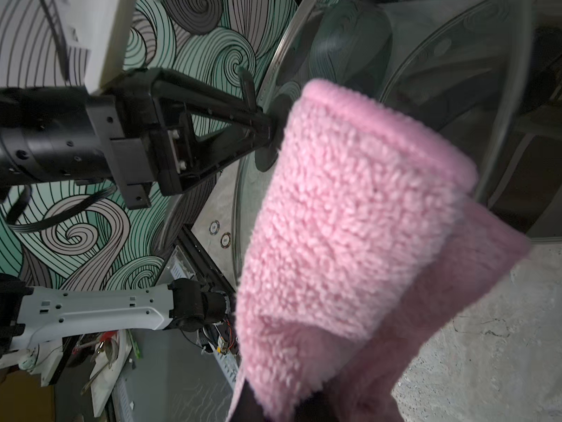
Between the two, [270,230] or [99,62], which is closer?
[270,230]

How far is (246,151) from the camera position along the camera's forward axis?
7.04 inches

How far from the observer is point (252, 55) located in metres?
0.676

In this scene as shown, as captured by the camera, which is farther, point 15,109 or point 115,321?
point 115,321

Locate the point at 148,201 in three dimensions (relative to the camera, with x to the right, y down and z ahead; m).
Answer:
(-0.087, -0.006, 0.154)

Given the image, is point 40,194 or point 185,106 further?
point 40,194

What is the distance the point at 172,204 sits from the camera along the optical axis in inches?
27.44

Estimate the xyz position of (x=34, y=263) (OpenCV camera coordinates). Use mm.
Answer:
(-585, 116, 558)

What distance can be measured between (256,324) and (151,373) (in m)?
0.793

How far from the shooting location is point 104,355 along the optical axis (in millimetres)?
781

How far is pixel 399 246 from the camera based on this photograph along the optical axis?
0.170 feet

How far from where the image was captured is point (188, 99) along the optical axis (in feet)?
0.470

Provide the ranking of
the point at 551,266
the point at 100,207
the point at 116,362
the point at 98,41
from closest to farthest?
the point at 98,41
the point at 551,266
the point at 100,207
the point at 116,362

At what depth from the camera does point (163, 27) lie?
1.726 ft

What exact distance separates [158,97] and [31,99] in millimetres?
78

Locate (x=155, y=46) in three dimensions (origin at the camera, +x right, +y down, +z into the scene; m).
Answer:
(-0.285, -0.347, 0.531)

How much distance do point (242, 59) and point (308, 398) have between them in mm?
759

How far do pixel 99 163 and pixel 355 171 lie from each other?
169 mm

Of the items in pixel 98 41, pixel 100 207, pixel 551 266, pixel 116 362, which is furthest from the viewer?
pixel 116 362

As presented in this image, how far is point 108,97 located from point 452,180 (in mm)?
152

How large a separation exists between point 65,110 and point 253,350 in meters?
0.169

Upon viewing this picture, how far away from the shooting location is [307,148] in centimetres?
5.5

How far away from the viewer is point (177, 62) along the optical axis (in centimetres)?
57.0
